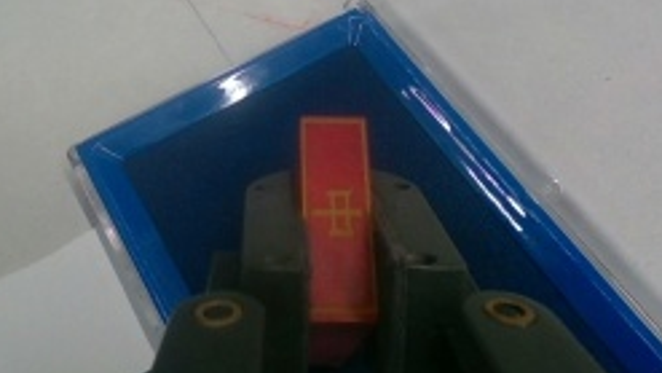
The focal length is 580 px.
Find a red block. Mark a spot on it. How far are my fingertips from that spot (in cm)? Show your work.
Where the fingertips would meet: pixel (321, 221), depth: about 11.2 cm
Red block: pixel (333, 135), depth: about 9.9 cm
Forward = object depth - fingertip depth = 9.9 - 11.2 = -1.3 cm
Right of the fingertips: about 0.1 cm
Down from the fingertips: about -1.5 cm
Straight-line distance = sqrt(forward^2 + right^2 + down^2) = sqrt((-1.3)^2 + 0.1^2 + (-1.5)^2) = 2.0 cm
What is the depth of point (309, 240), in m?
0.089
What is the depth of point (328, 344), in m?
0.090
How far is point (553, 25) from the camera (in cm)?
17.0
